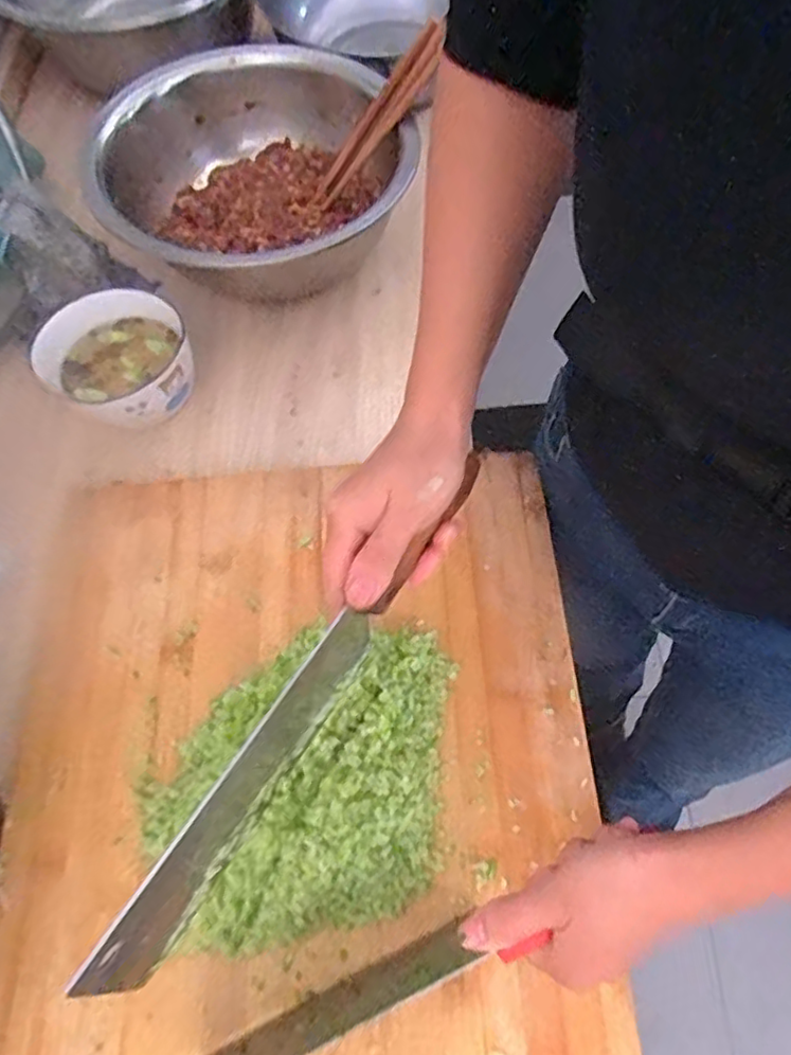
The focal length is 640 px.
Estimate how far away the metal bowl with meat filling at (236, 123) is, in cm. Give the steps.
Edge pixels: (83, 159), (421, 159)
Physical span ~ 31.2 cm
Apparent span = 421 - 83 = 338 px
Distance = focal length * physical span / apparent span = 640 * 31.2 / 338 = 59.1 cm
